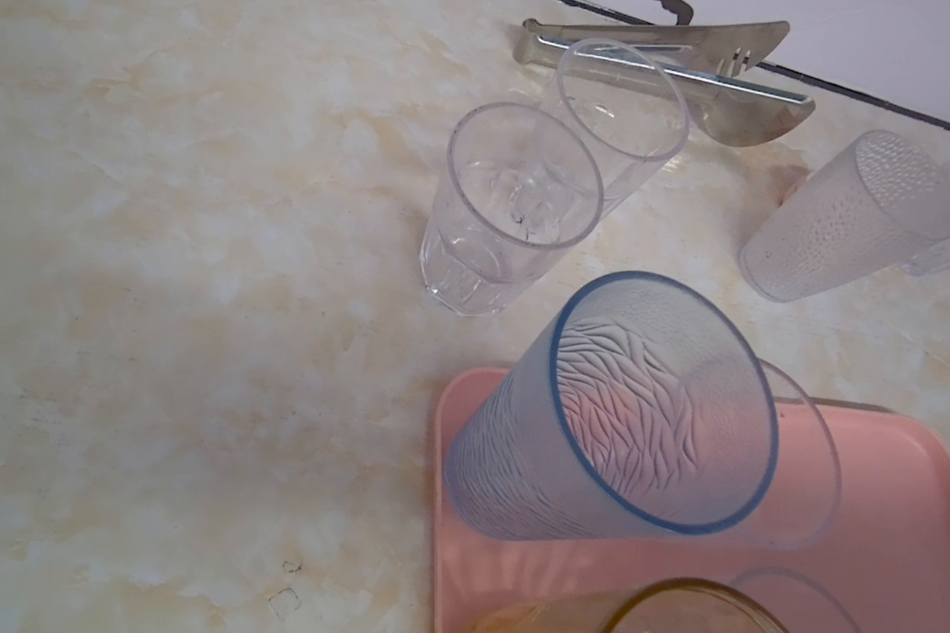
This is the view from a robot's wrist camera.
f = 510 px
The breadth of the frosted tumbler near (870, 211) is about 69 mm.
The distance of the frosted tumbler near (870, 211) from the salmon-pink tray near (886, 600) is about 226 mm.
